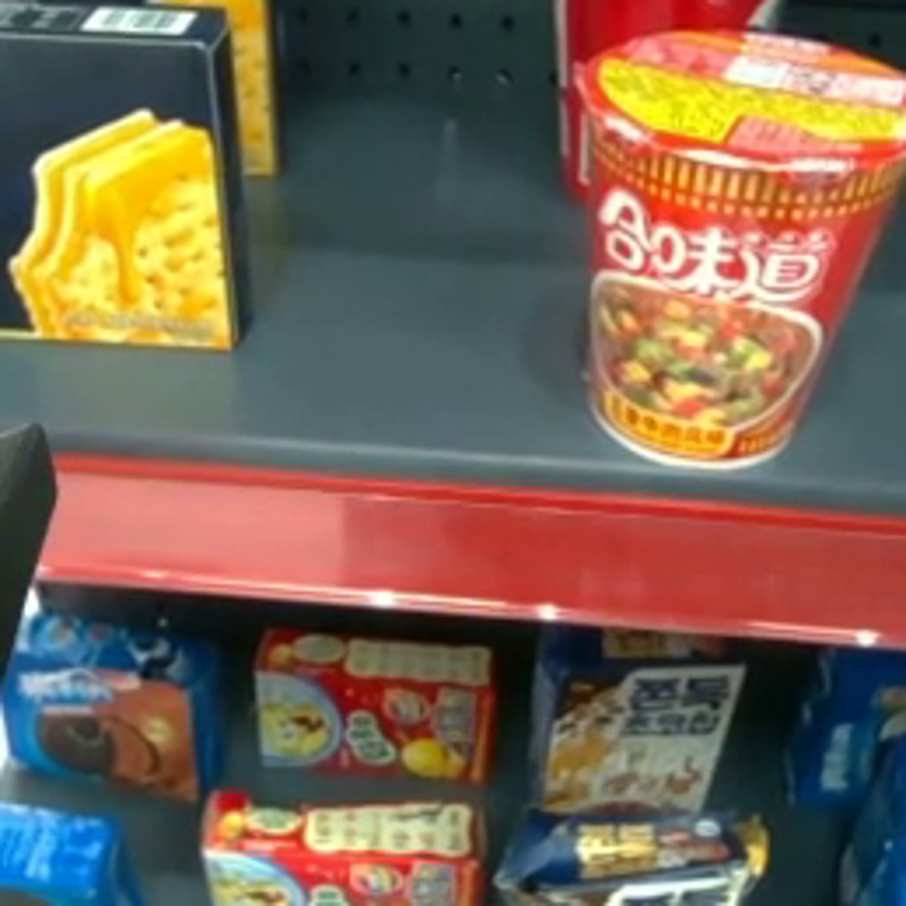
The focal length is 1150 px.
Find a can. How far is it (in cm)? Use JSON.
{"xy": [760, 134], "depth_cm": 27.8}
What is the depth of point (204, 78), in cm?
33.2
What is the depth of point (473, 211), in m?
0.463
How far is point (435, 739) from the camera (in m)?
0.674
